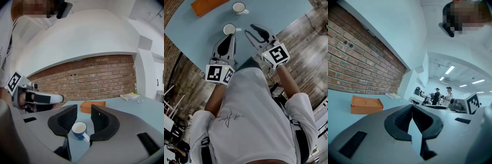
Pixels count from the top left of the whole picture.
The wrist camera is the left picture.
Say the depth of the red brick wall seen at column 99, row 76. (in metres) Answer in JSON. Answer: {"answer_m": 0.688}
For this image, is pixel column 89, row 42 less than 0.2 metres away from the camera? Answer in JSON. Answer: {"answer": false}
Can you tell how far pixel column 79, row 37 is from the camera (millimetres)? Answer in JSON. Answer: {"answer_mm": 586}
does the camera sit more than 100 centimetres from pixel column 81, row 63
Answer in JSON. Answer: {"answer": false}
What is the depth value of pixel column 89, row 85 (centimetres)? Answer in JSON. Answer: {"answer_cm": 72.6}
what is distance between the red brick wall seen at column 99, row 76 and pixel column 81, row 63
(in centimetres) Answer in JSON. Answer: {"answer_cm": 35.3}
